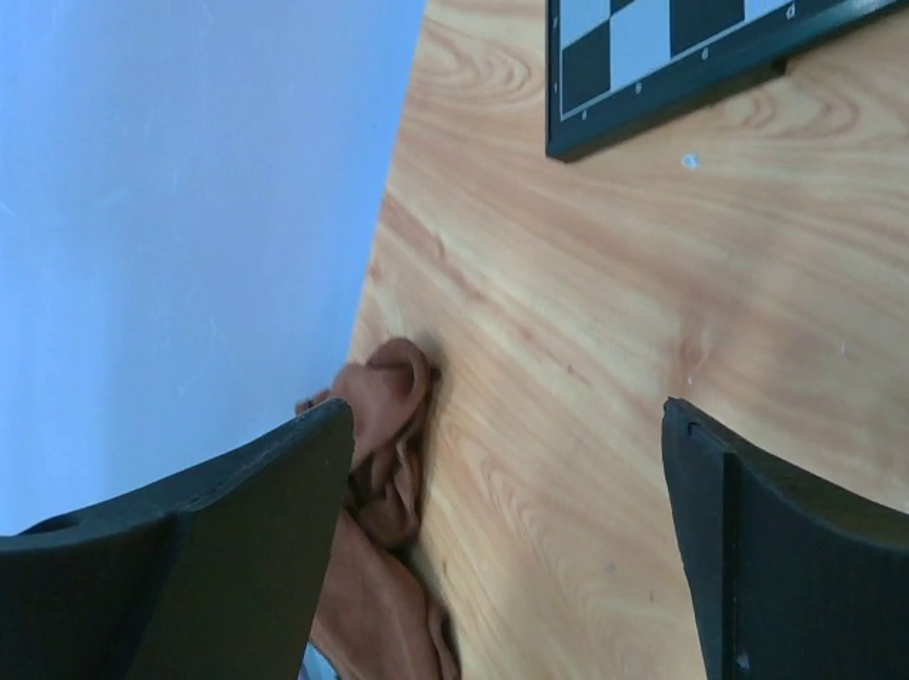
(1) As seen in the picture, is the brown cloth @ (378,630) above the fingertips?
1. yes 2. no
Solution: 2.
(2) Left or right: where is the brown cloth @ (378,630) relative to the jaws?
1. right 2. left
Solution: 2.
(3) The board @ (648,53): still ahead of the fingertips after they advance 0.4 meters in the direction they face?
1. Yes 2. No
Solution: 2.
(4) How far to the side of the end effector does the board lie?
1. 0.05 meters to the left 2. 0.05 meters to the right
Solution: 2.
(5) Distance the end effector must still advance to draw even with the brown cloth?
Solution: 0.02 meters
